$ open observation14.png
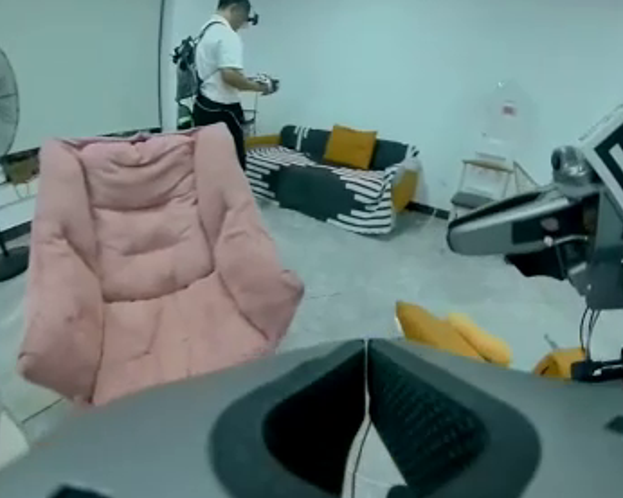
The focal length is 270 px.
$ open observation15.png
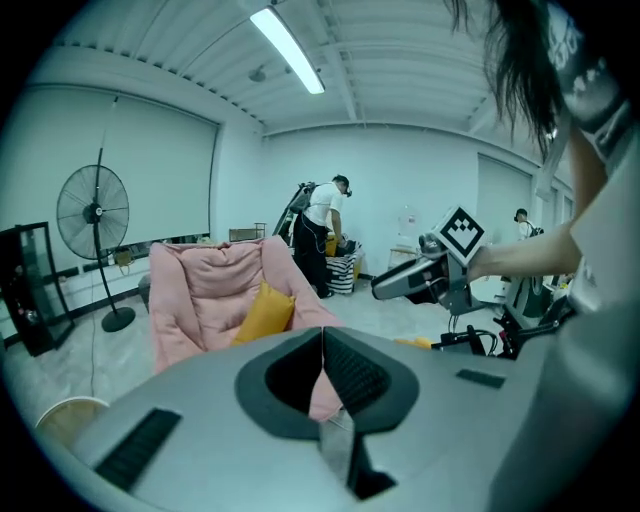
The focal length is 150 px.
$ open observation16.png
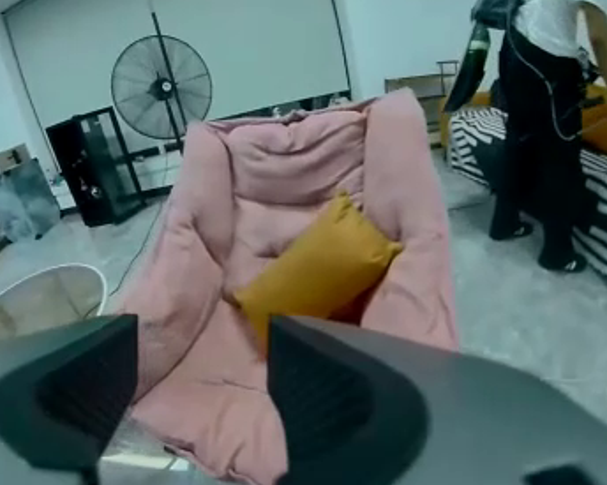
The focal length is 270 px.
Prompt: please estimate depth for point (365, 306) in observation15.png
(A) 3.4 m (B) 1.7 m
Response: B

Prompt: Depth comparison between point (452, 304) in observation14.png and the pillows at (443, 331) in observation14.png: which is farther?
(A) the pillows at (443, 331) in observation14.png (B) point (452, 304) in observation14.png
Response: B

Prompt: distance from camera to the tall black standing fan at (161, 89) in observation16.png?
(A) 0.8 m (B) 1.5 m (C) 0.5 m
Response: B

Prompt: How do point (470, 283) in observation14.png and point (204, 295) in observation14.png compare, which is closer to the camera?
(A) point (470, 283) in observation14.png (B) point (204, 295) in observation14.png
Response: B

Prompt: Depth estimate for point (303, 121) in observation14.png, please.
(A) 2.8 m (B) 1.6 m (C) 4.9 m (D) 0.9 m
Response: A

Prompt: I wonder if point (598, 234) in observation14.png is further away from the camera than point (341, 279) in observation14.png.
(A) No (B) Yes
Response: A

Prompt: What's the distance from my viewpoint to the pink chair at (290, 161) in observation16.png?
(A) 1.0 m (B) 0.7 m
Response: B

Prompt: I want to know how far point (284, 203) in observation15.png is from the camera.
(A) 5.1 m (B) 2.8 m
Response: B

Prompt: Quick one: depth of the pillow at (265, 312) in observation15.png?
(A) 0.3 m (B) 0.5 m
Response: B

